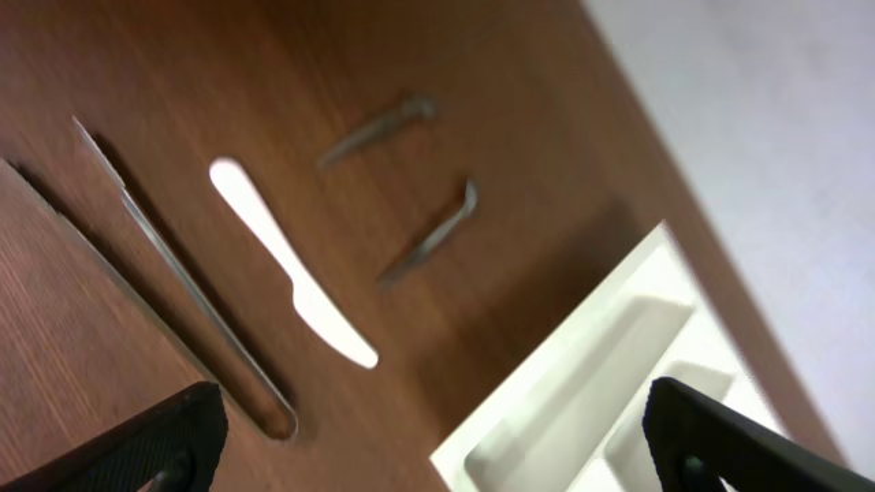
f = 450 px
What about the thin metal utensil at x=432, y=241, within 40 centimetres of the jaw tips? Answer: Yep
how much left or right till im lined up with the white plastic knife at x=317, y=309
In centimetres, please. Number only. Use signs: + is right. Answer: -8.3
From the fingertips, how far forward (along the gripper axis) is the white plastic knife? In centimetres, please. Number only. Answer: 18.5
